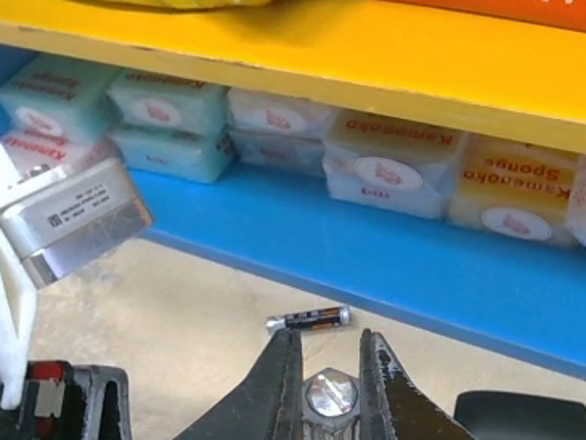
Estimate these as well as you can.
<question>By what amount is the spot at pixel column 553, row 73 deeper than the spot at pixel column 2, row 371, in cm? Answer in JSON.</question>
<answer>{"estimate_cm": 4}</answer>
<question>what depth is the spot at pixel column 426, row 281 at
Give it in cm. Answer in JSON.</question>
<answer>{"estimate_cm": 31}</answer>
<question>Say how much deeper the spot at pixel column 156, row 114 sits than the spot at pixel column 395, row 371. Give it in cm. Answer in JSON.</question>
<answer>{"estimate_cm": 27}</answer>
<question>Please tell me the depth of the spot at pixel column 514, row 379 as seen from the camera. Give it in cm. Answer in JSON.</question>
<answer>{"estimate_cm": 28}</answer>
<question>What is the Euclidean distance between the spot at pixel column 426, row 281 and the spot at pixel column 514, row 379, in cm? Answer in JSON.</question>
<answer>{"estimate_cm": 6}</answer>
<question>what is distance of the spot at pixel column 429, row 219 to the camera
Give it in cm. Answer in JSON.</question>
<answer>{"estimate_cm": 34}</answer>
